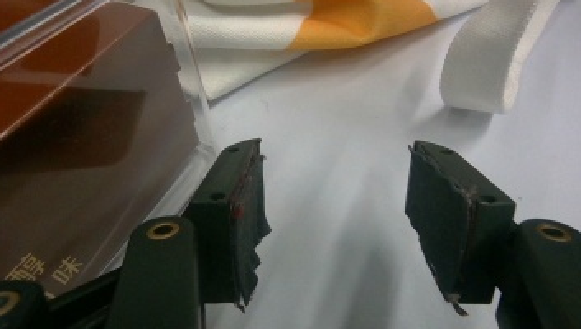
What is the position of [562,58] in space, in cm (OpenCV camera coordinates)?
(14.1, -5.5, 17.8)

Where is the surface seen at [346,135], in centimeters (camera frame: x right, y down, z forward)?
(2.3, -1.2, 14.6)

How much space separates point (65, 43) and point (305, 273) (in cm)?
8.9

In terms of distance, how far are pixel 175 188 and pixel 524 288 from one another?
0.343ft

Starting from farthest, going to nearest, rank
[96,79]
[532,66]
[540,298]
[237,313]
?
[532,66], [237,313], [96,79], [540,298]

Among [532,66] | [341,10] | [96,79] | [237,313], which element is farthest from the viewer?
[532,66]

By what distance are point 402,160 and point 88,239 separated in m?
0.109

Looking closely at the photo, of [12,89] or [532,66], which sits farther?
[532,66]

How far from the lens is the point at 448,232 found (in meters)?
0.077

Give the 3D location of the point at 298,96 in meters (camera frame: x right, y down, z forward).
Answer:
(0.004, -0.030, 0.159)

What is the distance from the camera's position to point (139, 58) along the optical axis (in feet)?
0.300

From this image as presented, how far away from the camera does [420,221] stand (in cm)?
9.1

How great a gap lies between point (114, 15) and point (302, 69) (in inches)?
3.76

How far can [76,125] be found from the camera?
81 mm

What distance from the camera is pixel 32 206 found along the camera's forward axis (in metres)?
0.078

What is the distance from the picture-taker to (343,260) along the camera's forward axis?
0.117 meters

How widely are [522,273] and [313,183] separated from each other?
80 mm

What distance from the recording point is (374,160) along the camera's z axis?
0.458 feet

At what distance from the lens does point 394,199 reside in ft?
0.426

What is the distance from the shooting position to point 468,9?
0.618 feet

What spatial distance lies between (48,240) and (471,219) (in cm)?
9.4

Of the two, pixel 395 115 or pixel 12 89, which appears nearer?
pixel 12 89
